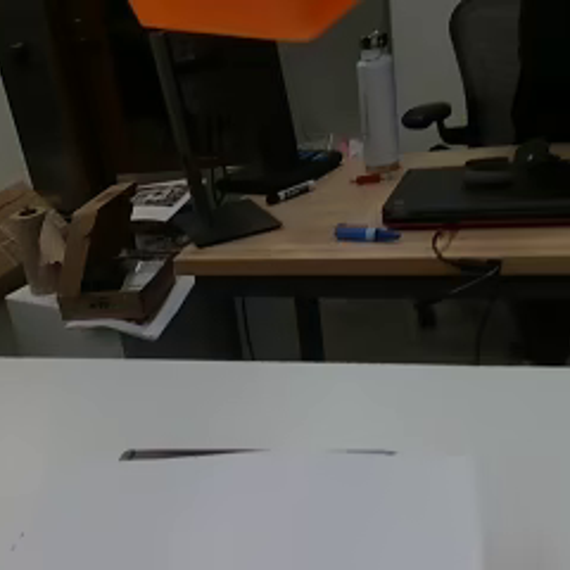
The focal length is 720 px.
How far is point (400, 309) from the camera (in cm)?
247.8
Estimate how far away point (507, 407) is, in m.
0.530
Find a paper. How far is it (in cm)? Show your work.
Pixel: (252, 511)
Endpoints: (39, 511), (476, 511)
Size in the image = 476 - 39 = 437 px
Real size ≈ 20.3 cm
Distance from the camera = focal length × real size / size in the image = 720 × 20.3 / 437 = 33.4 cm
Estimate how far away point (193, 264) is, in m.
1.249
